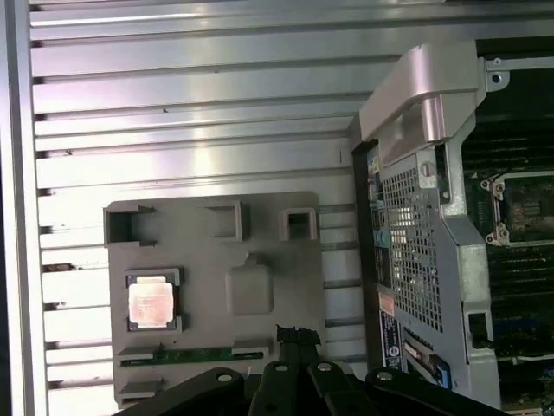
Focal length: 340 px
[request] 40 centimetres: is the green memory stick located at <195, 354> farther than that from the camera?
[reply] no
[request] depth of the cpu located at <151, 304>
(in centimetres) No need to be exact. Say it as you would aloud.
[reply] thirty-three centimetres
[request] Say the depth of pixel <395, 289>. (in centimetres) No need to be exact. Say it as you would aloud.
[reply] thirty centimetres
